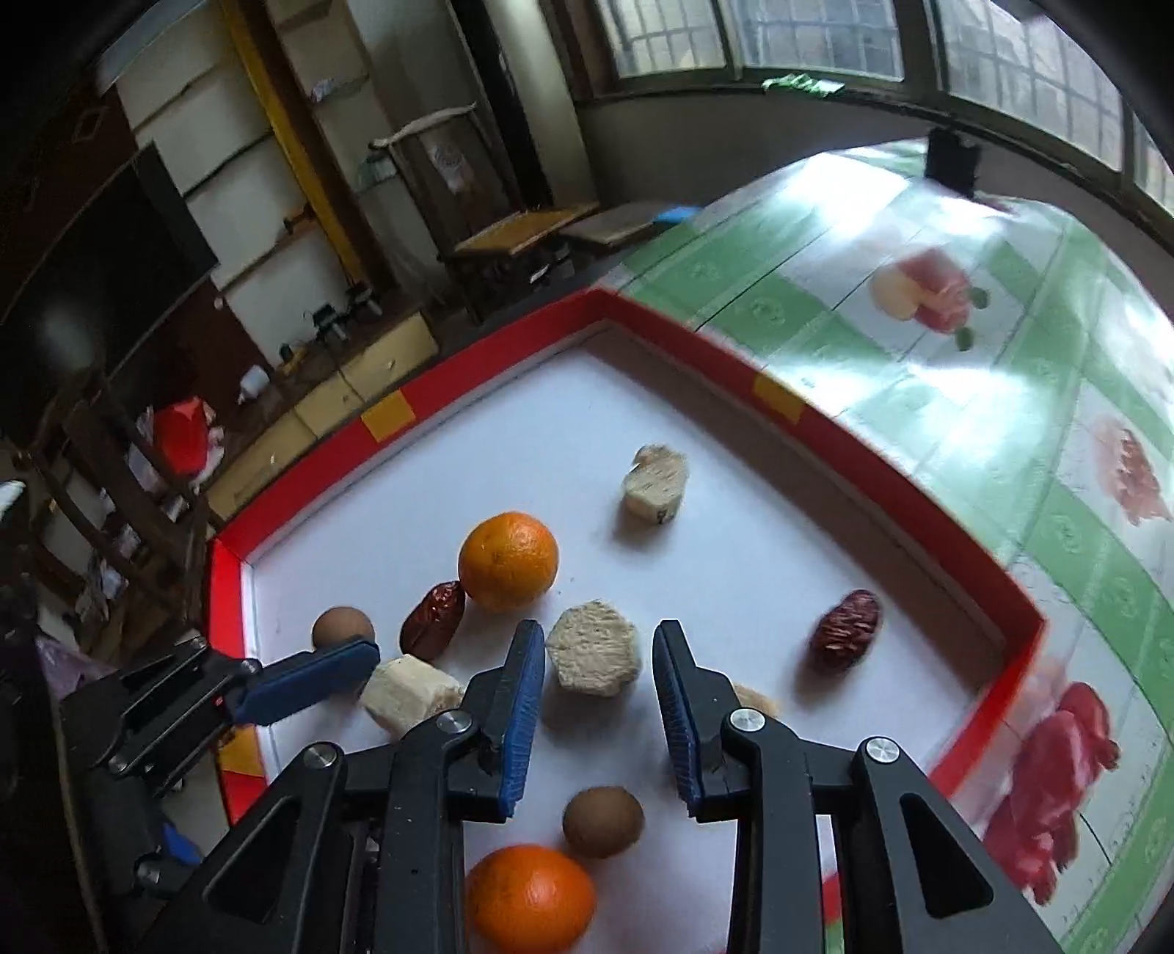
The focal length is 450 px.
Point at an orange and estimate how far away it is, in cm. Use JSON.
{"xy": [507, 564], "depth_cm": 13.5}
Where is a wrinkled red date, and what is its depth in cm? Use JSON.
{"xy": [434, 621], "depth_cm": 14.0}
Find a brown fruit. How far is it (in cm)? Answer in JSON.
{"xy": [601, 820], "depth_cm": 9.5}
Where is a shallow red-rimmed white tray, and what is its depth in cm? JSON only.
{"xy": [536, 419], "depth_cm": 21.4}
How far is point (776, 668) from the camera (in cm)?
12.7
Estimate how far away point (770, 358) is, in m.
0.21
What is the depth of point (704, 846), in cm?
10.2
